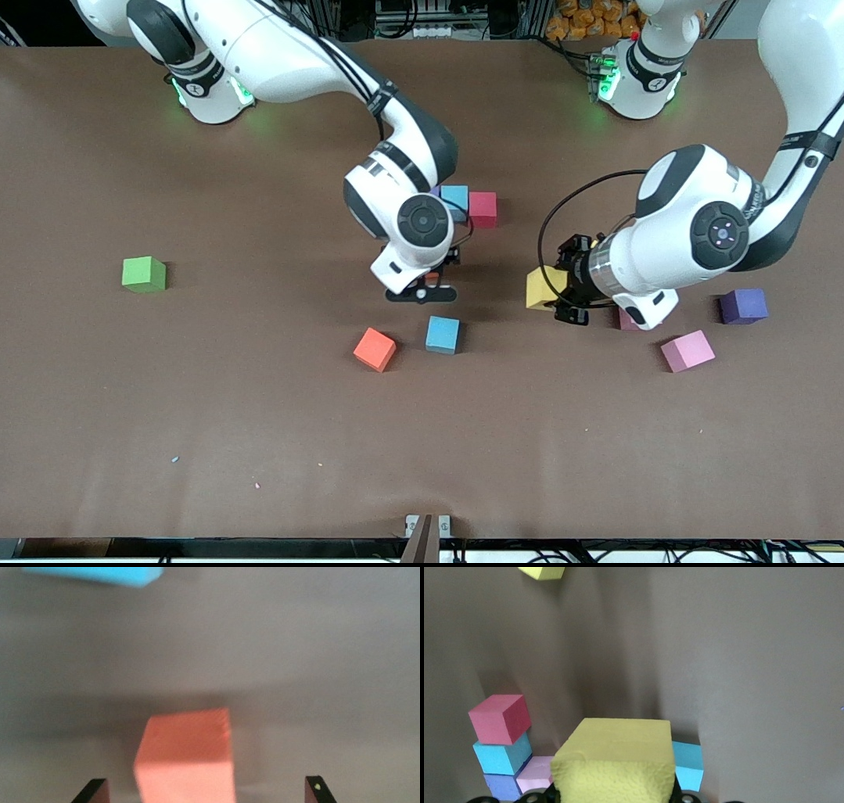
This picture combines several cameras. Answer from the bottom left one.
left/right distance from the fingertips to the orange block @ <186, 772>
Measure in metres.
left 0.015

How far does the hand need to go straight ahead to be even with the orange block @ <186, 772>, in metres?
0.035

